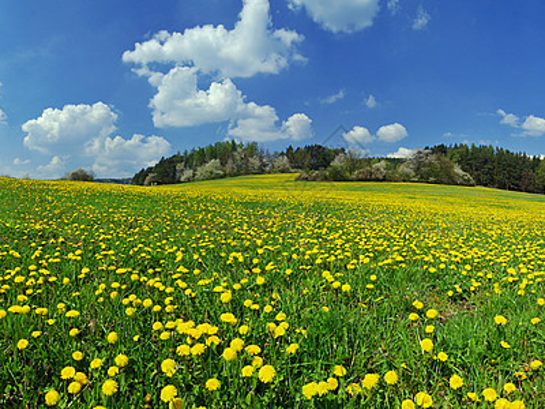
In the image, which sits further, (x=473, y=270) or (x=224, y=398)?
(x=473, y=270)

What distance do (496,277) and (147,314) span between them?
4.30 metres

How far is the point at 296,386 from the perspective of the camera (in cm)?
241

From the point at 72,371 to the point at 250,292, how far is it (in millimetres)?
1937

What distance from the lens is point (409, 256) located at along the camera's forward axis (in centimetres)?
580

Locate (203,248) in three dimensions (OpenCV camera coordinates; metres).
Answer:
(-1.11, 0.73, 6.30)

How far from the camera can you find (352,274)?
4.66 m

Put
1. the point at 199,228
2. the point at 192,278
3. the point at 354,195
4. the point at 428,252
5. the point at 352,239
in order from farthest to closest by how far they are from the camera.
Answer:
the point at 354,195
the point at 199,228
the point at 352,239
the point at 428,252
the point at 192,278

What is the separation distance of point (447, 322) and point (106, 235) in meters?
6.17

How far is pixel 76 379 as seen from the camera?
7.51 ft

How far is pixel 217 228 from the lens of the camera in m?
9.10

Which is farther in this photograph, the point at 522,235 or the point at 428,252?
the point at 522,235

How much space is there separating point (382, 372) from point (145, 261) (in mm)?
3774

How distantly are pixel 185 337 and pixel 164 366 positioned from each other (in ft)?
1.97

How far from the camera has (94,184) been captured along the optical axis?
90.5ft

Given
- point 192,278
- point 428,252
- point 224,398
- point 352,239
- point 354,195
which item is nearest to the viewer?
point 224,398

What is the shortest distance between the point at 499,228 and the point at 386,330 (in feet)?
34.0

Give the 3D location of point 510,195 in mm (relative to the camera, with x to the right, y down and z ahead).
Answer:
(32532, -1191, 50507)

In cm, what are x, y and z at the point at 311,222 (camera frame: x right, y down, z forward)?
(106, 50, 1018)

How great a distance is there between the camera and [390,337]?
119 inches

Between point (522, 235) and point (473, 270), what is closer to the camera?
point (473, 270)

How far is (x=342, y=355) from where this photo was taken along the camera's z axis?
271 centimetres

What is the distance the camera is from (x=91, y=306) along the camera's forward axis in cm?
365
